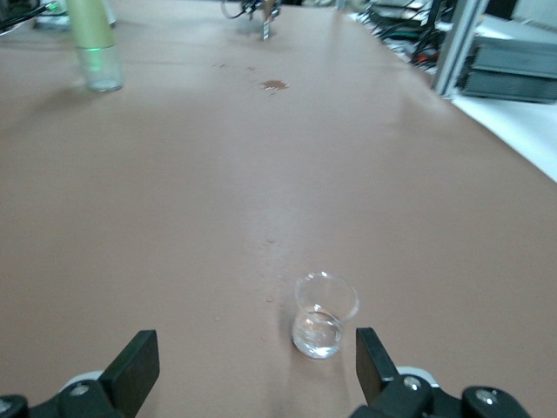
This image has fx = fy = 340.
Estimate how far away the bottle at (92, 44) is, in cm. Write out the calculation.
Actual size ~ 6.9 cm
Edges: (77, 48), (113, 39)
Size in pixels = sqrt((113 - 77)**2 + (48 - 39)**2) = 37 px
Depth = focal length * actual size / size in pixels = 340 * 6.9 / 37 = 63.4 cm
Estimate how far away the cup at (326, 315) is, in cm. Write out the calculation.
Actual size ~ 5.2 cm
Edges: (296, 313), (351, 317)
Size in pixels = sqrt((351 - 296)**2 + (317 - 313)**2) = 55 px
Depth = focal length * actual size / size in pixels = 340 * 5.2 / 55 = 32.1 cm
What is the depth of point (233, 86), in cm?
77.2
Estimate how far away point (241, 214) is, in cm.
42.9
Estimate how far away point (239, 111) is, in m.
0.668
